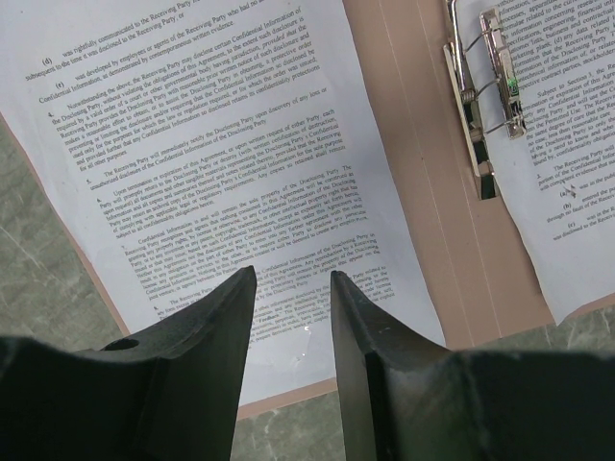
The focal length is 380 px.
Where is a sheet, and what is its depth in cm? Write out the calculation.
Position in the image: (199, 138)
Edge pixels: (65, 221), (375, 126)
Size in pixels = √((375 - 65)² + (221 - 126)²) = 324 px
True size ≈ 20.7 cm
Distance = focal length · true size / size in pixels = 380 · 20.7 / 324 = 24.3 cm
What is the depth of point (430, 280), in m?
0.258
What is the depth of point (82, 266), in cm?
25.4
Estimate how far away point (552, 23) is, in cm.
21.3
